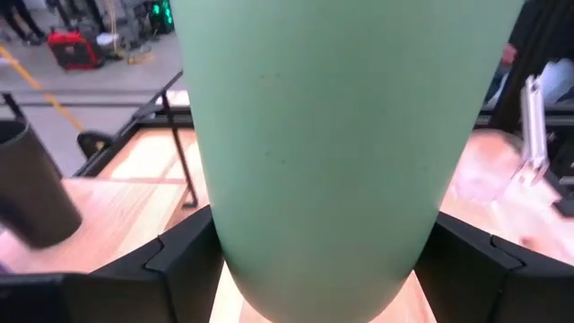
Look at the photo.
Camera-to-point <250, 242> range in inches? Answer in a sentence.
The camera sees point <250, 242> at a depth of 2.8 inches.
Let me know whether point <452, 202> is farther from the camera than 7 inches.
yes
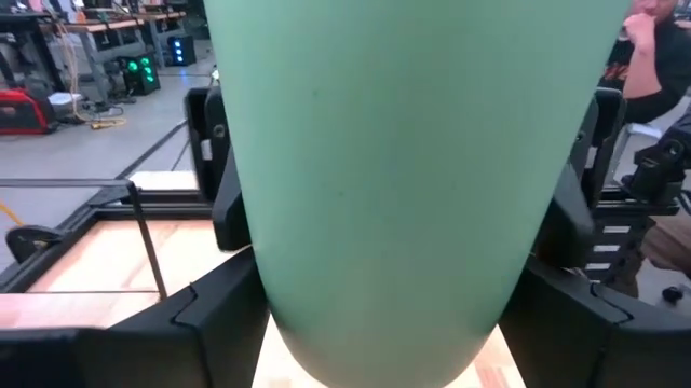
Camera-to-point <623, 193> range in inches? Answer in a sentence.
The camera sees point <623, 193> at a depth of 25.3 inches.
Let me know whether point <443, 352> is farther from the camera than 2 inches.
yes
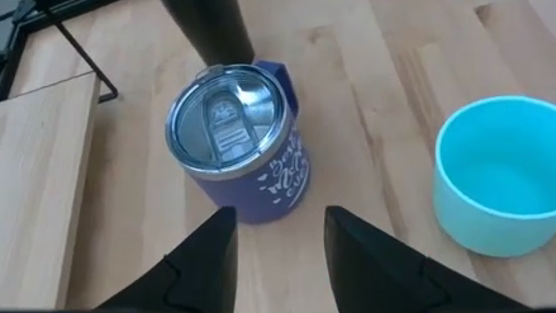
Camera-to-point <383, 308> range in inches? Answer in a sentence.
The camera sees point <383, 308> at a depth of 2.9 inches.
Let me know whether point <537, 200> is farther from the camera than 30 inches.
no
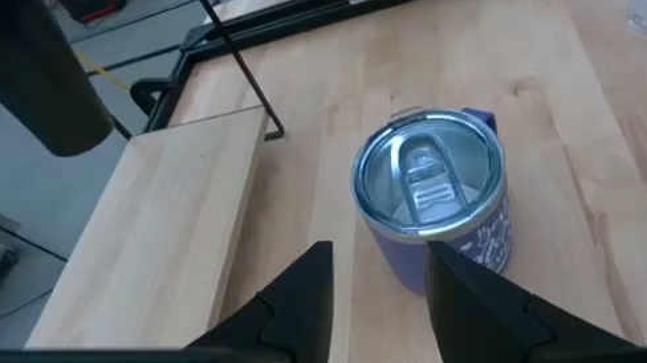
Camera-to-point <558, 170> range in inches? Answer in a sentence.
The camera sees point <558, 170> at a depth of 13.8 inches.
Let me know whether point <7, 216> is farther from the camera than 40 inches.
yes
